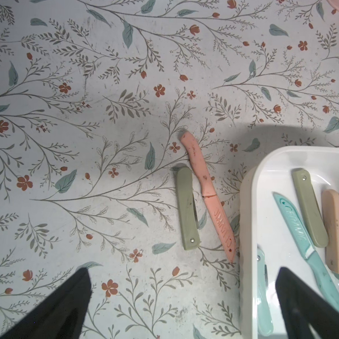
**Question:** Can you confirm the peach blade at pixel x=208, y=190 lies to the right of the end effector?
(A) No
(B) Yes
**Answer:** B

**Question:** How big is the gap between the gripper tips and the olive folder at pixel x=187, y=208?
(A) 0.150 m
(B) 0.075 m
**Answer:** A

